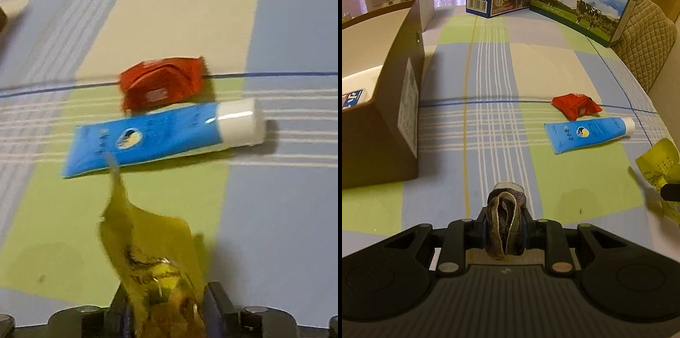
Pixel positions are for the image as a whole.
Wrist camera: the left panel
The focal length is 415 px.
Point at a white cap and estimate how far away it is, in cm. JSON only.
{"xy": [241, 124], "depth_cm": 22.2}
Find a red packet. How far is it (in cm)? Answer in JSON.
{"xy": [162, 81], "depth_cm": 27.0}
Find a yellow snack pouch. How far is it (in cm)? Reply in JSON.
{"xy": [159, 284], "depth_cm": 12.8}
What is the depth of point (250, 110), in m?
0.221
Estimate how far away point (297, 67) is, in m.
0.261
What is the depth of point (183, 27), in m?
0.319
